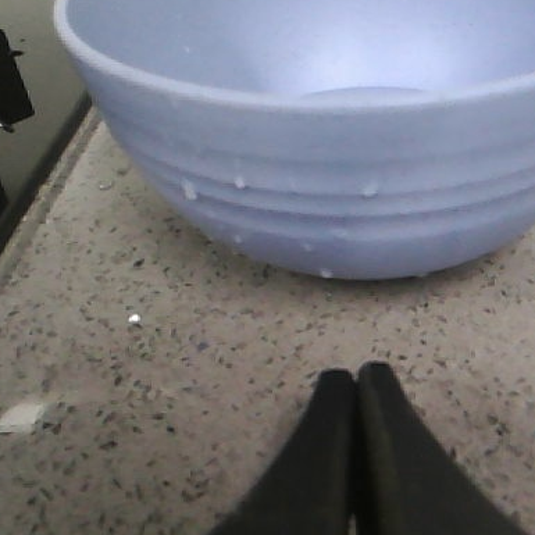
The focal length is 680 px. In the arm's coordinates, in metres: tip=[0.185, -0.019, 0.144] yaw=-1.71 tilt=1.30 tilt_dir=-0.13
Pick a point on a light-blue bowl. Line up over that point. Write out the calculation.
Light-blue bowl: at (280, 134)
Going straight down, the gripper lands at: (372, 513)
Error right in the picture ≈ -0.013 m
Error up in the picture ≈ 0.032 m
Picture right, in the arm's axes = (cos(yaw), sin(yaw)) = (cos(-1.71), sin(-1.71)) = (-0.139, -0.990)
Picture up, in the arm's axes = (-sin(yaw), cos(yaw)) = (0.990, -0.139)
Move = error right * picture right + error up * picture up = -0.013 * (-0.139, -0.990) + 0.032 * (0.990, -0.139) = (0.033, 0.008) m
Target = tip + move = (0.185, -0.019) + (0.033, 0.008) = (0.218, -0.011) m
Distance to move = sqrt(0.033^2 + 0.008^2) = 0.034 m
Lined up before the move (within 0.02 m)? 0.034 >= 0.02, so no
